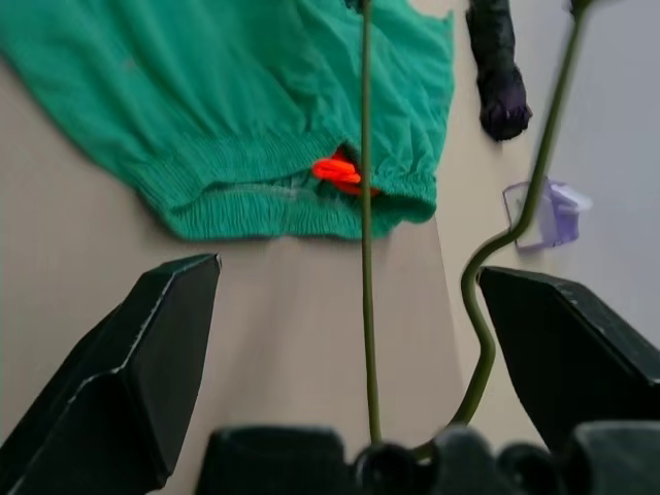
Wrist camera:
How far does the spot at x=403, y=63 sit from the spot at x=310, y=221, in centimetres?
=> 22.9 centimetres
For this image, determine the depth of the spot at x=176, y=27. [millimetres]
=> 217 millimetres
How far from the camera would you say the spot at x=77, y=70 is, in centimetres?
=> 18.0 centimetres
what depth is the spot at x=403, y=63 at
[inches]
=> 15.7 inches
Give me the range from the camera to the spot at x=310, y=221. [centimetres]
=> 26.3 centimetres
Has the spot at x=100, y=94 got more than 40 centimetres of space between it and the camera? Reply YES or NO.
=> NO
